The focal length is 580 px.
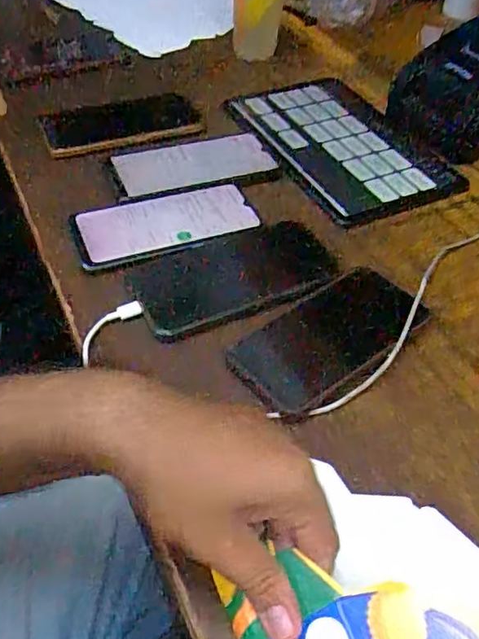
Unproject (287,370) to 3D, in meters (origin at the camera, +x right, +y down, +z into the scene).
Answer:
(0.034, 0.037, 0.419)

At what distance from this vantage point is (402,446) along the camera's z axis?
0.400 m

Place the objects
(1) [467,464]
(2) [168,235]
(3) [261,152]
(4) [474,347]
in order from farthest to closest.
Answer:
(3) [261,152]
(2) [168,235]
(4) [474,347]
(1) [467,464]

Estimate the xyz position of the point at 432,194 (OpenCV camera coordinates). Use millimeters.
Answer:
(196, -128, 592)

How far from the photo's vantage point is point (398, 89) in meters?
0.663

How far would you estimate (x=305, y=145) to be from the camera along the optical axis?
633 millimetres

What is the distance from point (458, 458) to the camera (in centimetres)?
40.1

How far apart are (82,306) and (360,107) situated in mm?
402

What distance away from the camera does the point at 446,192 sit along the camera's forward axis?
0.595 meters

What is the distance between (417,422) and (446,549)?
93 mm

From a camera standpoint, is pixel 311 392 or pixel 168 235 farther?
pixel 168 235

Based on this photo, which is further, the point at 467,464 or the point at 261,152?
the point at 261,152

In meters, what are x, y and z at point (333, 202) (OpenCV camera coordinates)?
(0.092, -0.115, 0.570)

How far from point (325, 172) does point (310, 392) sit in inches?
11.23

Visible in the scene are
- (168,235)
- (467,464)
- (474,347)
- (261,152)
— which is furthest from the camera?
(261,152)

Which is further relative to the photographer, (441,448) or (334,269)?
(334,269)

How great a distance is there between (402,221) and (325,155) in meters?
0.121

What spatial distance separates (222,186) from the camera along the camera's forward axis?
55.0 centimetres

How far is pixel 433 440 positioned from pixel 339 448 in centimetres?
7.0

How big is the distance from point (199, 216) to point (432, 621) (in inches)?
14.32

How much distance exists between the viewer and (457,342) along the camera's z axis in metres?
0.464

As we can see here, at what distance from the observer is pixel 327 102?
677mm

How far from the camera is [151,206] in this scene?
1.741 ft
